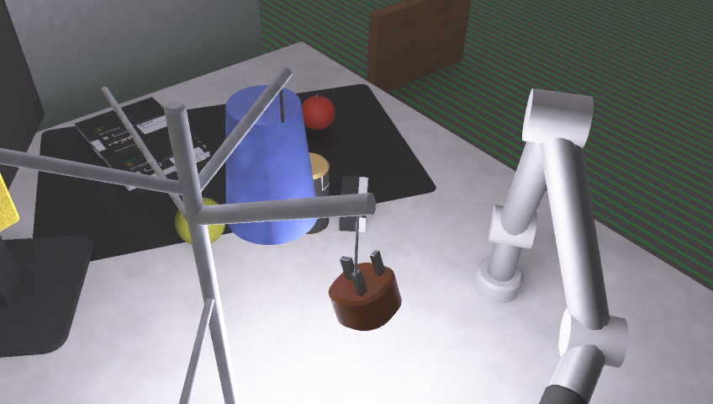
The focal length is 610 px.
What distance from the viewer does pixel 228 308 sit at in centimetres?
87.9

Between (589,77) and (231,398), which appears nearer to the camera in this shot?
(231,398)

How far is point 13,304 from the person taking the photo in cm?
86.0

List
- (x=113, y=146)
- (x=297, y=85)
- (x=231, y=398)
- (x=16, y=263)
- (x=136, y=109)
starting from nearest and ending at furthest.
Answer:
(x=231, y=398)
(x=16, y=263)
(x=113, y=146)
(x=136, y=109)
(x=297, y=85)

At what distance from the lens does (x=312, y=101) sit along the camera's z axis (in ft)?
3.900

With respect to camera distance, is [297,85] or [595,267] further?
[297,85]

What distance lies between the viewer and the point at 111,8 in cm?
137.3

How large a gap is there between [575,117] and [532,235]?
0.272 m

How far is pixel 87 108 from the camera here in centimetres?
146.0

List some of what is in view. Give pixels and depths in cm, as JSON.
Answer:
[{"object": "plug", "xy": [365, 295], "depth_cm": 40.5}, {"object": "book", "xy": [124, 148], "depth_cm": 113.4}, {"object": "cup", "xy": [269, 164], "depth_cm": 46.2}]

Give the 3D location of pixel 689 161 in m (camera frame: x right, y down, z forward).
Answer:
(1.223, -0.150, 2.247)

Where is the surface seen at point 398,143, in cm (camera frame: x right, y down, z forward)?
(8.3, -11.4, 119.8)

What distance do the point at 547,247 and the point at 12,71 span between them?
856 mm

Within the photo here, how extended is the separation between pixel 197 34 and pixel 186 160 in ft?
4.195

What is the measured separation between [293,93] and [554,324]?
57.8cm

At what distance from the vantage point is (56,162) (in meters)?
0.350

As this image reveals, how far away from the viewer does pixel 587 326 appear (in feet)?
2.027

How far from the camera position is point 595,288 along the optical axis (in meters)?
0.609
